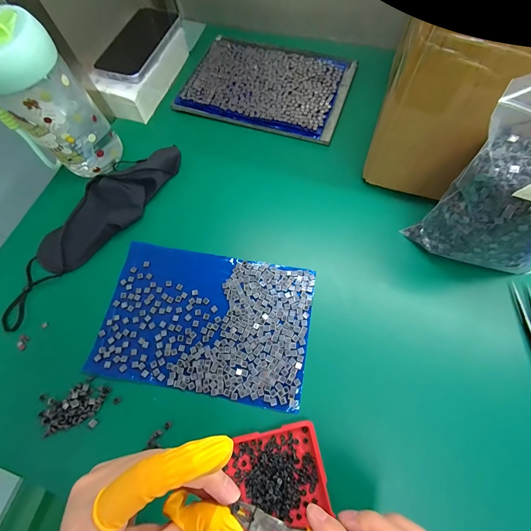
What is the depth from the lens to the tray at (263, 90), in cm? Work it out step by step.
Edges: (193, 70), (344, 104)
True span parallel to the image plane ≈ 24.0 cm
Span in pixels = √((344 - 193)² + (104 - 70)²) = 155 px
Focal length ≈ 280 px
Distance from the camera = focal length × true span / span in pixels = 280 × 24.0 / 155 = 43.4 cm
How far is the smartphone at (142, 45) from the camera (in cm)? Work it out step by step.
Edges: (167, 11), (112, 79)
True span parallel to the image plane ≈ 13.2 cm
Span in pixels = √((167 - 112)² + (79 - 11)²) = 87 px
Distance from the camera = focal length × true span / span in pixels = 280 × 13.2 / 87 = 42.5 cm
